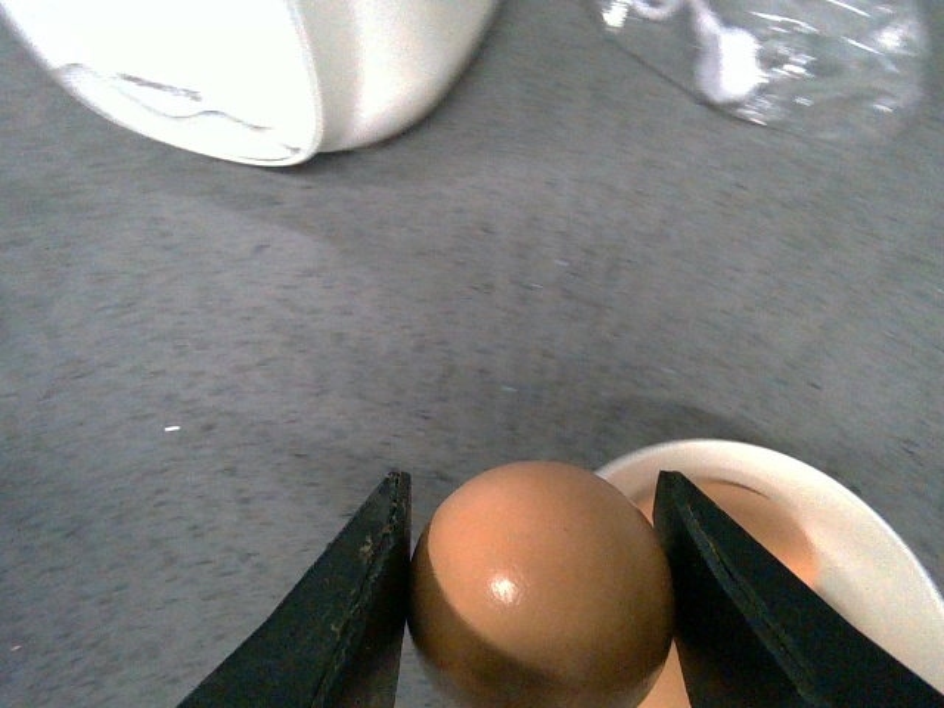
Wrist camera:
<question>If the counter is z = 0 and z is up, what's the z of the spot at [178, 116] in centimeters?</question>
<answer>4.4 centimetres</answer>
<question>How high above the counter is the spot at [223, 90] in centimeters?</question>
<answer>6.5 centimetres</answer>
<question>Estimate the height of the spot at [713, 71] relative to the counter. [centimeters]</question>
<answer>1.5 centimetres</answer>
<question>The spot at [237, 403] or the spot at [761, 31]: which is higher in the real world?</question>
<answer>The spot at [761, 31]</answer>
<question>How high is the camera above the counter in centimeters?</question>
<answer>21.9 centimetres</answer>
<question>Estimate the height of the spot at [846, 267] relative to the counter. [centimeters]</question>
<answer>0.0 centimetres</answer>
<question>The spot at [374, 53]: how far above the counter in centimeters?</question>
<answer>7.1 centimetres</answer>
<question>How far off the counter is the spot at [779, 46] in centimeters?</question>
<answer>2.6 centimetres</answer>
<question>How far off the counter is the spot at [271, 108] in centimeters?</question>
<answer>5.9 centimetres</answer>
